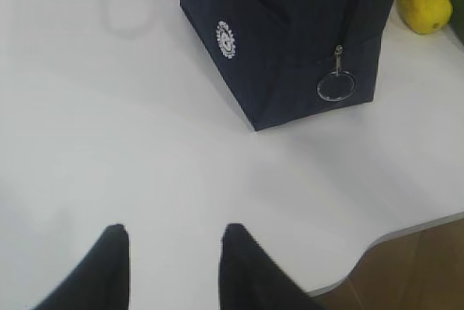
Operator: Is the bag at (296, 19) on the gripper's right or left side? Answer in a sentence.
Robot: From the hand's current position, the bag at (296, 19) is to the right.
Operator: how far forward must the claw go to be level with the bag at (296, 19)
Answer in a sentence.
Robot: Projected onto the approach axis, the distance from the fingertips to the bag at (296, 19) comes to 0.248 m.
